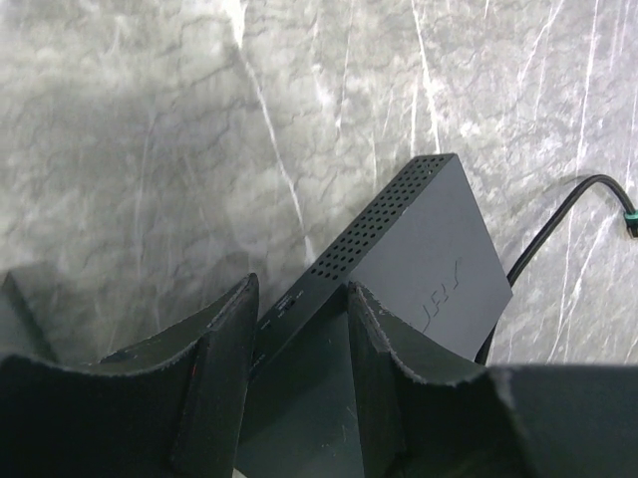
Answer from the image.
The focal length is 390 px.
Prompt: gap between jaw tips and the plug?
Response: 40.2 centimeters

